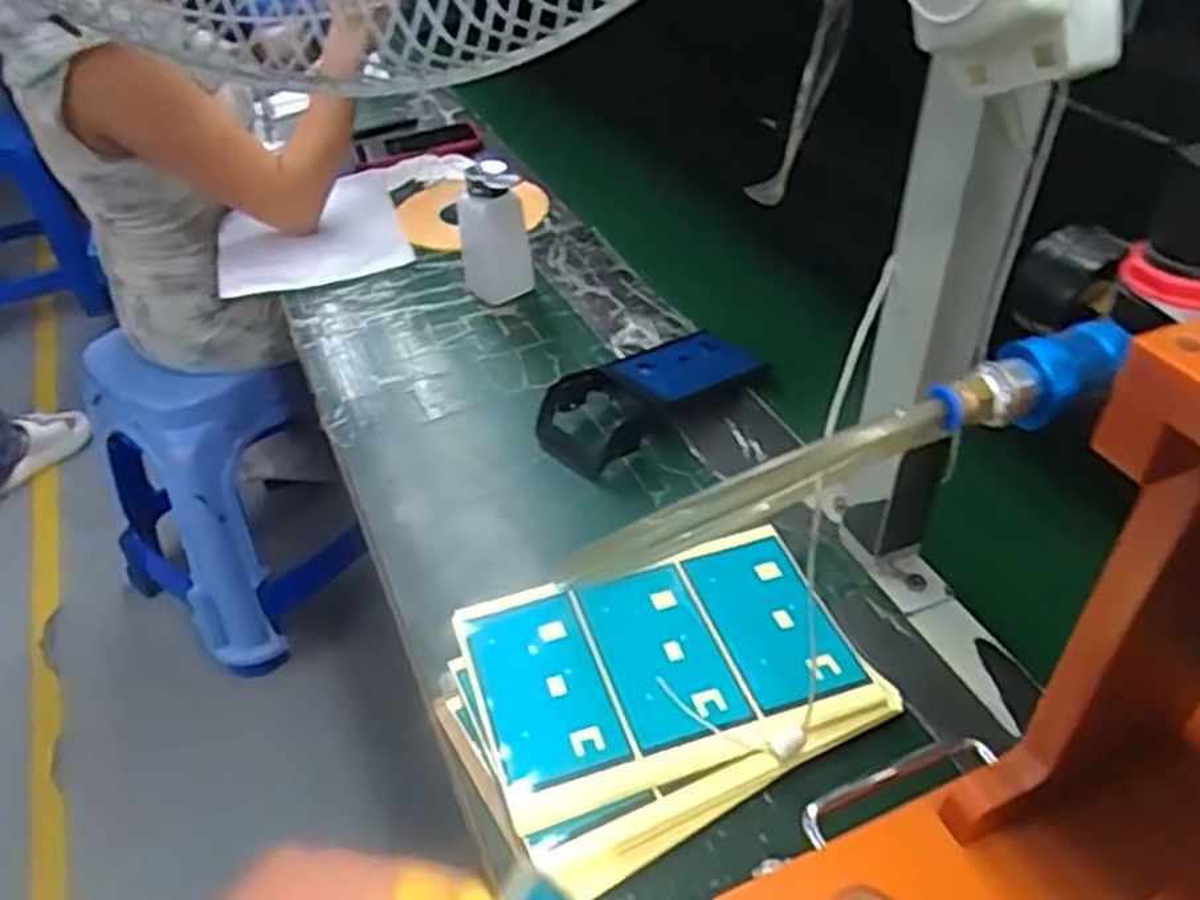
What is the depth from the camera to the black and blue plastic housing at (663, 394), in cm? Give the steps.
Opposite edges: (547, 453), (726, 340)
Real size parallel to the image plane ≈ 17.6 cm
Size in the image = √((726 - 547)² + (453 - 340)²) = 212 px
Focal length ≈ 920 px
Depth = focal length × real size / size in the image = 920 × 17.6 / 212 = 76.4 cm
